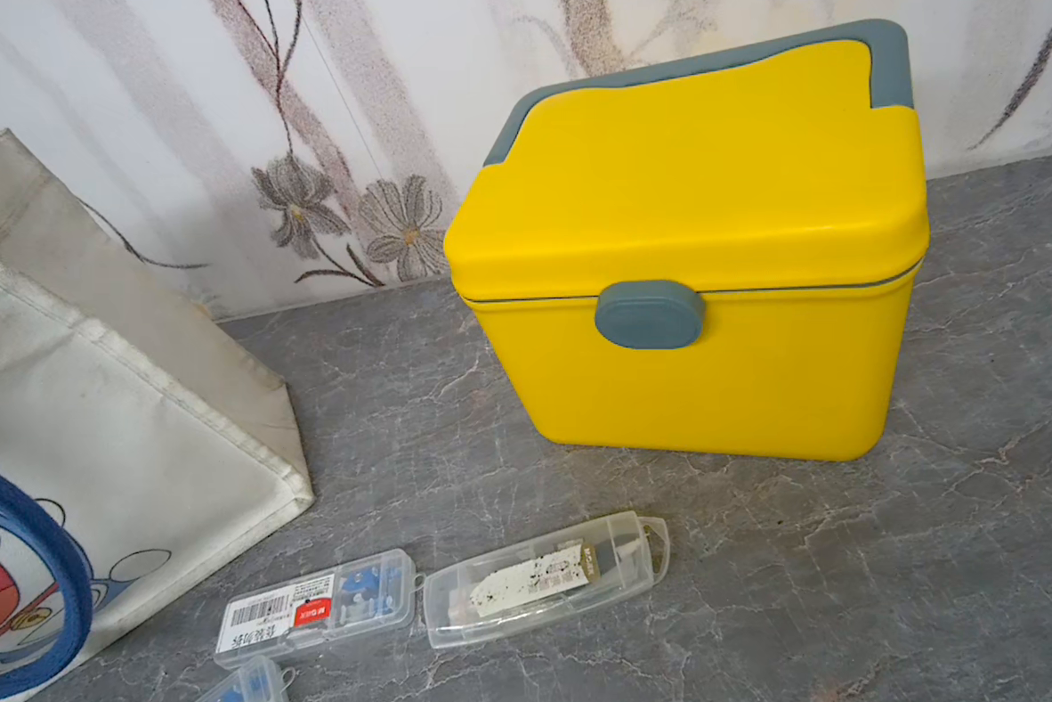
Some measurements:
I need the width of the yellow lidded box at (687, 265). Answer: Around 7.7 in.
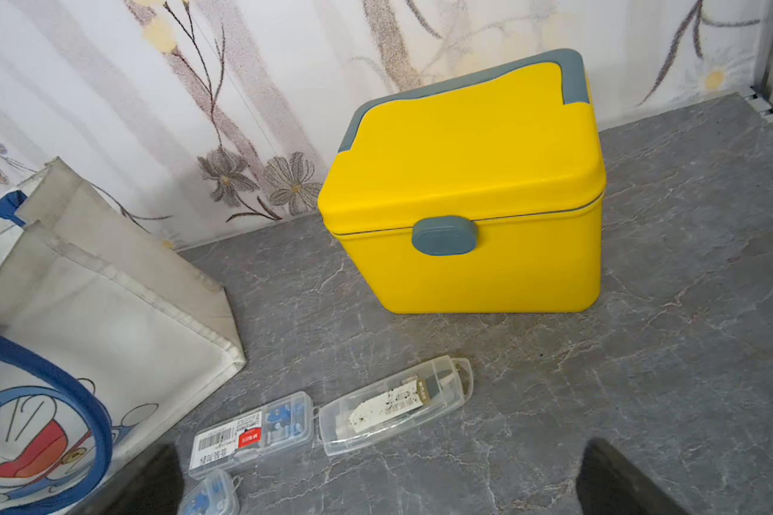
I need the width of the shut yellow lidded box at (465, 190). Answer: Around 7.9 in.
